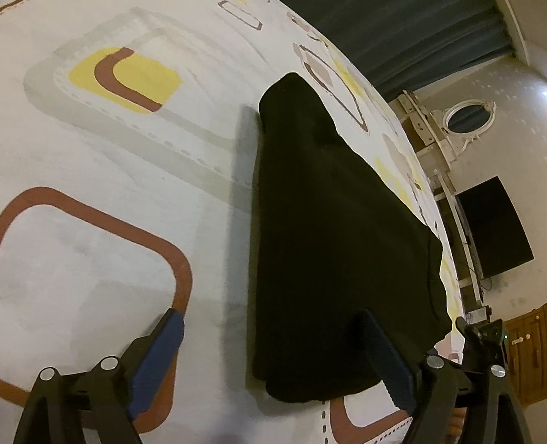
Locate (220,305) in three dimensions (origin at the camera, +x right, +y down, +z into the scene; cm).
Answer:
(-2.8, 4.4, 12.3)

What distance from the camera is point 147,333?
0.301ft

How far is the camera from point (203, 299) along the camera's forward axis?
0.118 metres

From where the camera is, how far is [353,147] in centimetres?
39.7

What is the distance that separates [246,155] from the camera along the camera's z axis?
0.626ft

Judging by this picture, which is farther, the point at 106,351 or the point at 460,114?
the point at 460,114

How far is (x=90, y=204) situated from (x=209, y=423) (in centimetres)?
12.0

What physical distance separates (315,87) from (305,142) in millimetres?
309

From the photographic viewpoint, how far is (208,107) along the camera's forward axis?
18.5 centimetres

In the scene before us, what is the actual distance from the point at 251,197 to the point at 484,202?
2.326 m

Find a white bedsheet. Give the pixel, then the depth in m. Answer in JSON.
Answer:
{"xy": [87, 257], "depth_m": 0.087}

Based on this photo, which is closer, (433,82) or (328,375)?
(328,375)

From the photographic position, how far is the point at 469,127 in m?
2.394

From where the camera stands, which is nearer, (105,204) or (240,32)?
(105,204)

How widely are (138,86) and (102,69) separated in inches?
1.40

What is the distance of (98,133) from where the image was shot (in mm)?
111

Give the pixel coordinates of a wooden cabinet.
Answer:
(530, 359)

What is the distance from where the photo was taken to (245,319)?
0.129 meters

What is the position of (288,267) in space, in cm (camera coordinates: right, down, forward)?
(0.8, 2.5, 13.2)

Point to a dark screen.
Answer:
(494, 233)
